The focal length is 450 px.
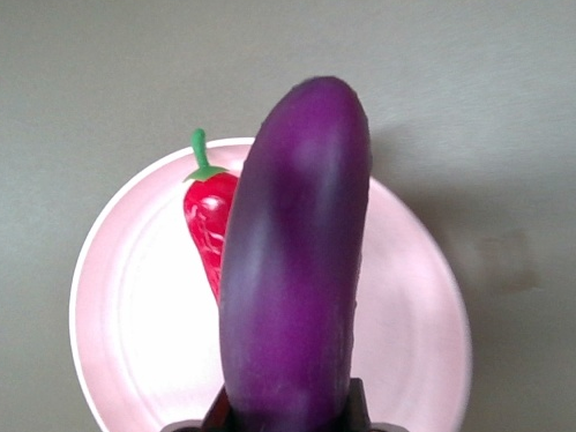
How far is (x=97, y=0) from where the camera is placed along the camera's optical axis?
24.5 centimetres

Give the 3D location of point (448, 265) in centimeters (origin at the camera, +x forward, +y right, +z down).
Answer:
(18.9, 7.0, 2.1)

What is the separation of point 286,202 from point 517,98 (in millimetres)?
136

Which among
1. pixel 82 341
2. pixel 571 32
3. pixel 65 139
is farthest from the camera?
pixel 65 139

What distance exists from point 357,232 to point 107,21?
19.7 cm

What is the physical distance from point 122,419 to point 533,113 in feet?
0.839

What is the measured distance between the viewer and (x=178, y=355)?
0.798 feet

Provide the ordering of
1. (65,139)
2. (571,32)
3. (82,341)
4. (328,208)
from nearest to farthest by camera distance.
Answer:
1. (328,208)
2. (571,32)
3. (82,341)
4. (65,139)

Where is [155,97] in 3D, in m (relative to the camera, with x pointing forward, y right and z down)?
(0.242, -0.069, -0.062)

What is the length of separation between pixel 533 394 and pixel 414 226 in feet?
0.344

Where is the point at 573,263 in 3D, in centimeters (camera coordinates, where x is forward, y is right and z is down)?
(19.3, 13.0, 2.2)

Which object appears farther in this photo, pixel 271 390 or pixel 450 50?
pixel 450 50

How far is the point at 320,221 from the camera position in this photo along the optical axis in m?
0.117

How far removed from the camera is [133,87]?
0.803 feet

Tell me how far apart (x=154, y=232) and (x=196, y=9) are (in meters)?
0.114

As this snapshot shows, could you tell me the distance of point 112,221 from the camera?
22.7 centimetres

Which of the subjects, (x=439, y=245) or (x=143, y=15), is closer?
(x=439, y=245)

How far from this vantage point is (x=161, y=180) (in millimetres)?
217

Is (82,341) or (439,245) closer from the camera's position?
(439,245)

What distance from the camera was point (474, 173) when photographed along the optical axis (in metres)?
0.201

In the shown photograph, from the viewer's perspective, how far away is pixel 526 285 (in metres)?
0.200

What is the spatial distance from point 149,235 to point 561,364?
0.211 m

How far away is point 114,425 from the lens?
0.239 metres
